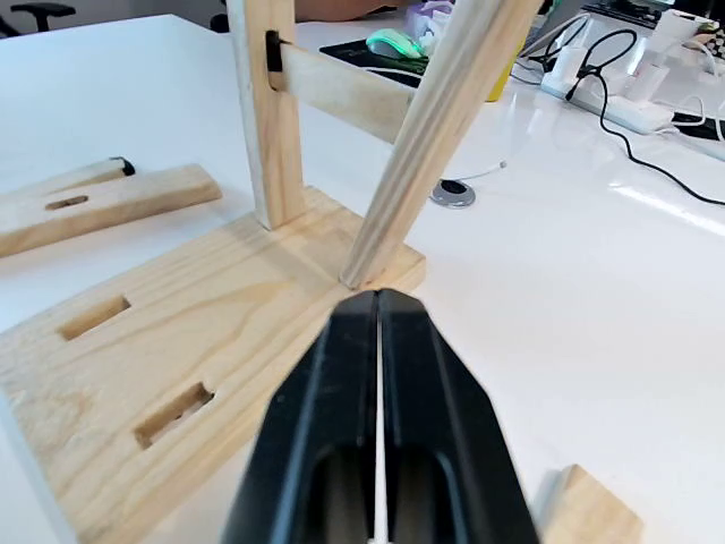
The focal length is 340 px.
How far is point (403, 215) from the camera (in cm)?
18.6
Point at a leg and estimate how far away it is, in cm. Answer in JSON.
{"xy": [487, 28], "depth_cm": 12.2}
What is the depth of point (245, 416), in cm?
17.6
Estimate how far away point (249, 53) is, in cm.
20.3
